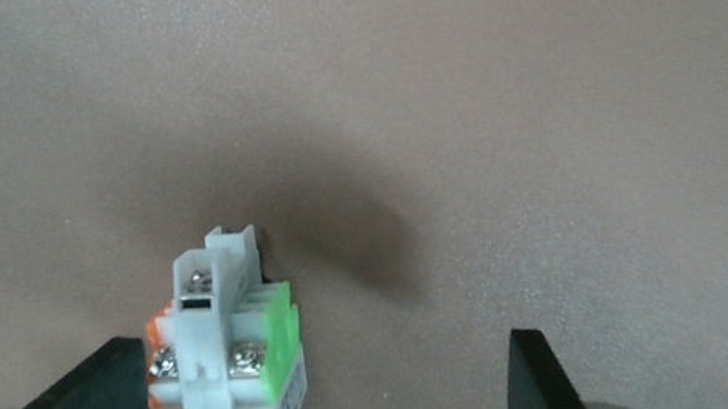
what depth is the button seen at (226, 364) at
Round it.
I'd say 14 cm.
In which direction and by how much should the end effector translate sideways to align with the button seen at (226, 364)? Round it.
2 cm left, approximately.
